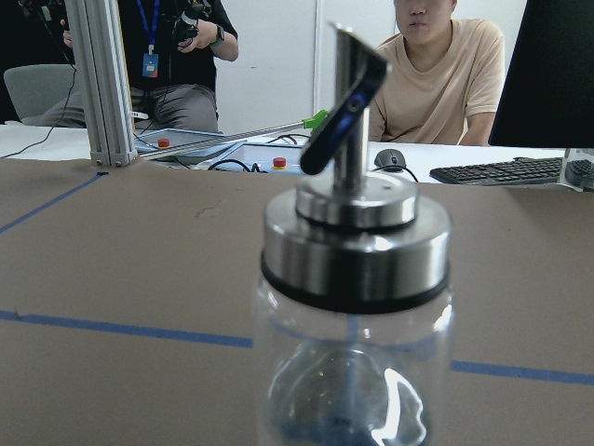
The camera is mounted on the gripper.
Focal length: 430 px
**Question:** Need the farther of the surface at (86,184) and the surface at (399,378) from the camera. Reply in plain English.
**Answer:** The surface at (86,184) lies farther out.

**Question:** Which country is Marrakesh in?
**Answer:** Marrakesh is in Morocco.

**Question:** Work out how far the white desk at (483,157) is from the camera's viewpoint. (in millimeters) No need to be exact. Reply in plain English.
**Answer:** Approximately 1167 mm.

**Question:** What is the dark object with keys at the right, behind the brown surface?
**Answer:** A computer keyboard

**Question:** Tell me how far it is between the surface at (122,353) and the white desk at (483,157). (in millimeters) No need to be exact. Reply in plain English.
**Answer:** I get 1101 mm.

**Question:** Estimate, in the real 3D scene, the distance from the surface at (287,304) to the surface at (399,378). (in millimeters) No need to be exact. Reply in plain English.
**Answer:** Roughly 36 mm.

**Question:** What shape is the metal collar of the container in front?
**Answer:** It is a short, round cylinder.

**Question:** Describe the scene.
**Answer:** A clear container with a metal pouring top stands close to the camera on a brown surface marked with blue lines. Behind it is a white desk with a keyboard, a mouse and devices with red buttons. Two people are partly visible in the background, one in a beige T-shirt and one in dark clothing with a blue lanyard.

